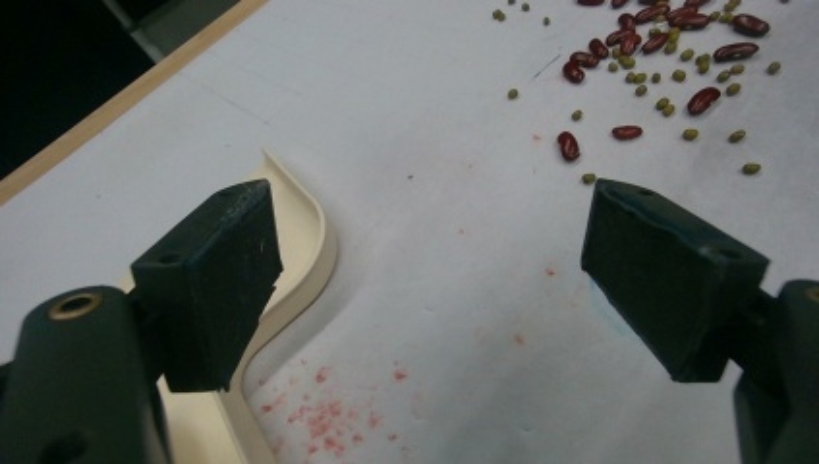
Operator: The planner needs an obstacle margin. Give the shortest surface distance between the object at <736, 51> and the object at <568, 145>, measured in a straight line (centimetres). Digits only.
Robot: 8
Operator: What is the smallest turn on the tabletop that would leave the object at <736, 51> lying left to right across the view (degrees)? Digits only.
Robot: 8
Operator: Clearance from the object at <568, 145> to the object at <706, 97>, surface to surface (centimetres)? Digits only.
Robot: 5
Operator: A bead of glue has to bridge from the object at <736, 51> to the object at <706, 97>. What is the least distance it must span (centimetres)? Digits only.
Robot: 2
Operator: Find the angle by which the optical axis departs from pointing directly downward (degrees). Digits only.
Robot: 38
